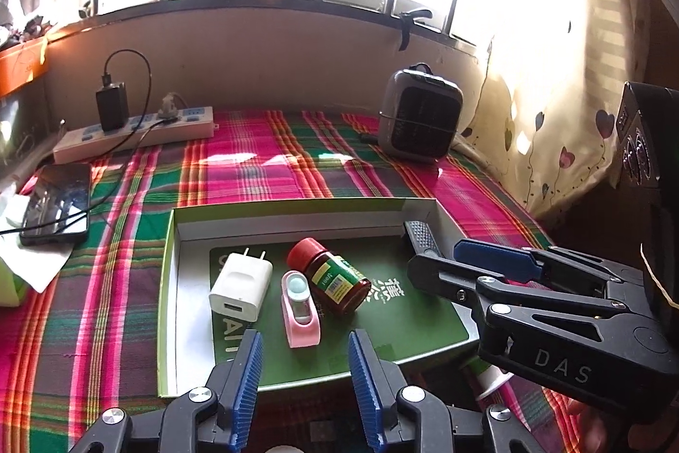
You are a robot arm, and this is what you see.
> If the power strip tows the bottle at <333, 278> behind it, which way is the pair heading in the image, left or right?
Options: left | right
left
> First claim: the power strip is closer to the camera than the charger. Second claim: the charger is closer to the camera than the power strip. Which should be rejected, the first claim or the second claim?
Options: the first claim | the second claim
the first claim
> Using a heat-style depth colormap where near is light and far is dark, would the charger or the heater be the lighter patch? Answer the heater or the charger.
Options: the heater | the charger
the charger
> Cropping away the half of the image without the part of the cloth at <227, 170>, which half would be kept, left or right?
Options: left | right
left
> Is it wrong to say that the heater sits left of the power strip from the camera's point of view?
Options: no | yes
yes
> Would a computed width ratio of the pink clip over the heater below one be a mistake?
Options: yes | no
no
